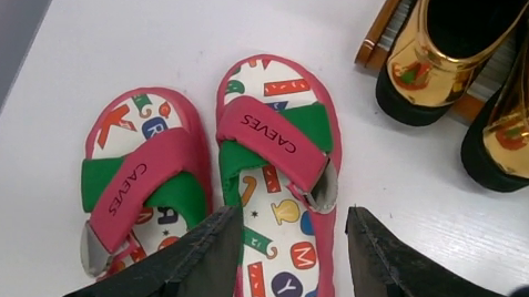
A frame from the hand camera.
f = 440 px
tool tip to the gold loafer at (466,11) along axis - 0.216 m
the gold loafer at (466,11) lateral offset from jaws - 0.125 m right
